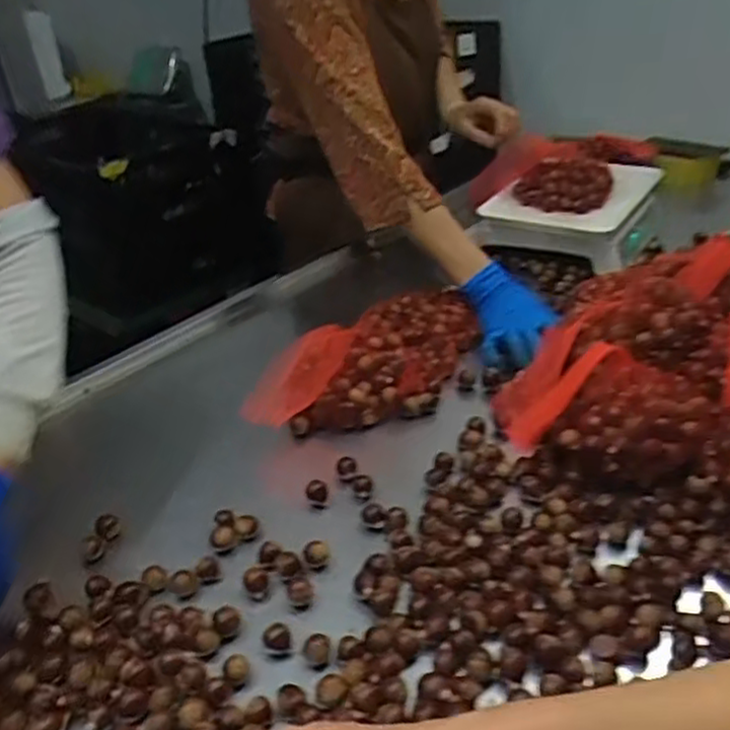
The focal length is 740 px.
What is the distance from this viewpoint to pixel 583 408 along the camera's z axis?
2.458ft

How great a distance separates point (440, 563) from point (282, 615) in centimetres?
14.3

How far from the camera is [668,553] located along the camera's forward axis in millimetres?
638

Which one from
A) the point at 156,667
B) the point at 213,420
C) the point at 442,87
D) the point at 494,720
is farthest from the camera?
the point at 442,87

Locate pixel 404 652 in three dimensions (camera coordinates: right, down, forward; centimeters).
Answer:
(3.0, 22.2, 57.1)

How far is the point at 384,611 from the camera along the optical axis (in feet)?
1.985

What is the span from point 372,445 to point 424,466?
0.233 ft

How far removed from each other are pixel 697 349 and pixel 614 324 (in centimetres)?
8.9

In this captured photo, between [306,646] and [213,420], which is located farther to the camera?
[213,420]

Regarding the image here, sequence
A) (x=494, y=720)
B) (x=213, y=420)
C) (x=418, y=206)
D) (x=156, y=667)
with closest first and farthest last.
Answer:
(x=494, y=720) < (x=156, y=667) < (x=213, y=420) < (x=418, y=206)

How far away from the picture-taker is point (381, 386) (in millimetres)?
846

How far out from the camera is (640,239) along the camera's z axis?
3.969 ft

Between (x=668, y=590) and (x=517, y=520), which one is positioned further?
(x=517, y=520)

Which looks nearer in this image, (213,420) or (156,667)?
(156,667)

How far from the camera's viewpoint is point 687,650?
0.560 m

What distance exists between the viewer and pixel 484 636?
22.95 inches

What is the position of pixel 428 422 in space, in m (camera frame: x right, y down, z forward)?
(0.073, 0.066, 0.853)

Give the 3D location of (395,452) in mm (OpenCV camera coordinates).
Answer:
(36, 101, 855)

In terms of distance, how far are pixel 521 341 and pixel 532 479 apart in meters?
0.234

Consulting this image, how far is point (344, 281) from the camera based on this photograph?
1223 mm

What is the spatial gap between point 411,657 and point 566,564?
162 millimetres

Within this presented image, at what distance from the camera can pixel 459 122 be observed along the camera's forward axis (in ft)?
4.060

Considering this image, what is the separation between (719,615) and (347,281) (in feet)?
2.583
